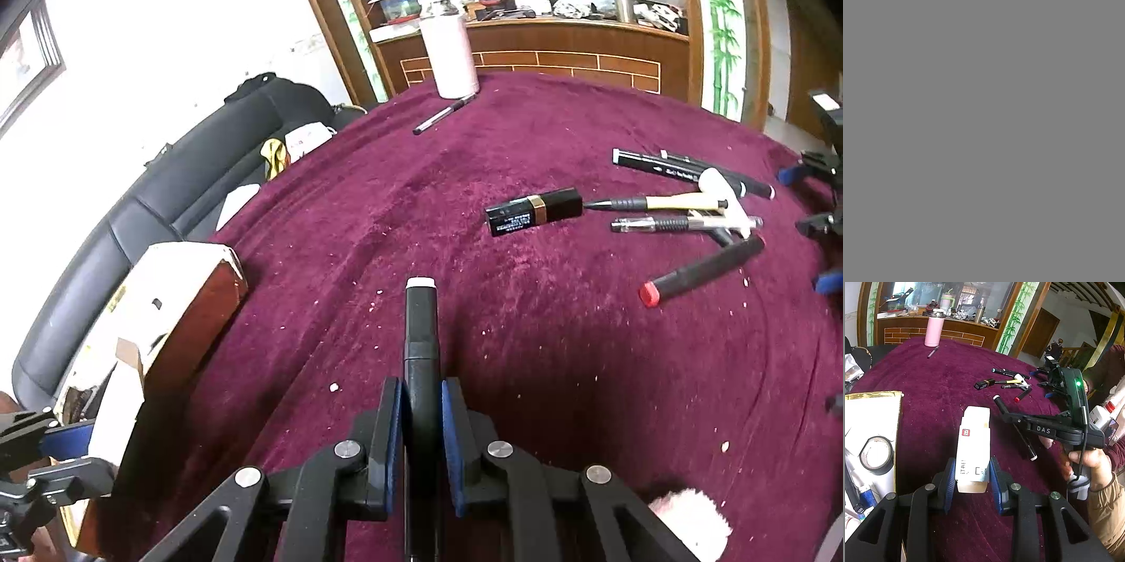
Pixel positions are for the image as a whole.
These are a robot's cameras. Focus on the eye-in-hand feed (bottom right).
Prompt: The spot at x=952, y=536: less than 29 cm from camera? Yes or no?
Response: Yes.

Prompt: How far does the pink flask at pixel x=934, y=330 lie from the point of view of this shot?
Response: 43.2 cm.

Prompt: Please tell me the depth of the black marker at pixel x=1025, y=441 as seen from the camera.
Response: 27.0 cm.

Prompt: What's the spatial distance between the spot at x=919, y=501 and the dark red tablecloth at pixel x=939, y=389?
Response: 28.7 cm.

Prompt: If you stretched a string from the white staple box at pixel x=974, y=441 straight to the black marker at pixel x=1025, y=441, how long would it be?
Response: 17.5 cm.

Prompt: How much distance separates the camera from the loose pen at pixel x=933, y=352?
Response: 43.4 cm.

Prompt: Along the viewing direction, how far away is the dark red tablecloth at pixel x=939, y=389?
Response: 30.5 cm.

Prompt: What depth would a depth sensor at the camera report for the white staple box at pixel x=974, y=441?
Response: 12.5 cm.

